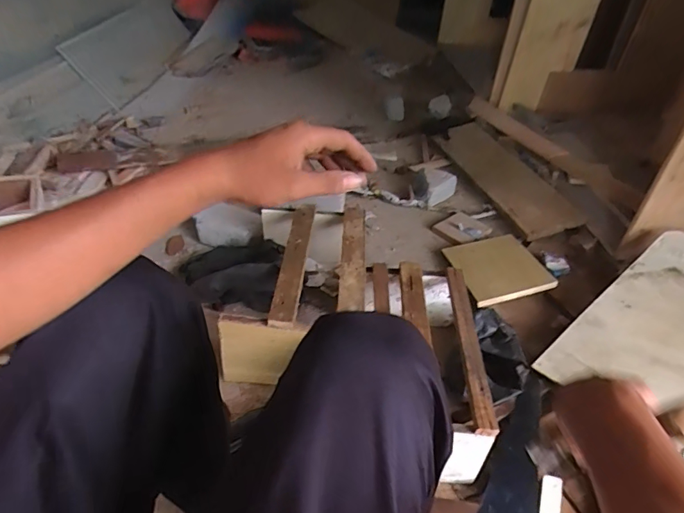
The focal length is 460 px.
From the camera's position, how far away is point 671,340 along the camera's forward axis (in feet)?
2.92

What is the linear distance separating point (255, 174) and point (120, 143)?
1.47 m

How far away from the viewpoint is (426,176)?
1.42 metres

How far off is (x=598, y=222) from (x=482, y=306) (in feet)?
1.81

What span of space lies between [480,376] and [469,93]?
1750mm

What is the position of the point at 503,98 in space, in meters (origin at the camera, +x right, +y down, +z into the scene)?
(0.665, -0.652, 1.892)

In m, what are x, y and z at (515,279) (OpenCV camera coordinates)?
(0.404, 0.053, 1.067)

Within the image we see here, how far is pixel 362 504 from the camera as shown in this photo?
0.856ft

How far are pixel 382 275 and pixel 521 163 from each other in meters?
0.88

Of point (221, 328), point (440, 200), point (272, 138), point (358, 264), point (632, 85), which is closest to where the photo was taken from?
point (272, 138)

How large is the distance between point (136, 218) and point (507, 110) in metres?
1.85

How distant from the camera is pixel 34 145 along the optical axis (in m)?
1.45

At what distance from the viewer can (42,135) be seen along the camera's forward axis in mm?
1570

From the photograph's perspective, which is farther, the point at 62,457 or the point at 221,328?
the point at 221,328

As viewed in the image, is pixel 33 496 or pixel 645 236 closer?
pixel 33 496

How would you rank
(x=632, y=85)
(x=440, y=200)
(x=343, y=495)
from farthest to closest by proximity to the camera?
(x=632, y=85)
(x=440, y=200)
(x=343, y=495)

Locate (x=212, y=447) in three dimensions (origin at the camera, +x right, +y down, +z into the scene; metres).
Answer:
(-0.139, 0.206, 0.493)

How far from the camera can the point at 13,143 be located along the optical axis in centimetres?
143.0

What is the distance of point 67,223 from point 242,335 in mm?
537

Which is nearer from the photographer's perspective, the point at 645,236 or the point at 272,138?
the point at 272,138

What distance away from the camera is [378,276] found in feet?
3.09

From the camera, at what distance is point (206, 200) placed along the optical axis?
1.215 ft

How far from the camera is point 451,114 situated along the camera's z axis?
1.98m
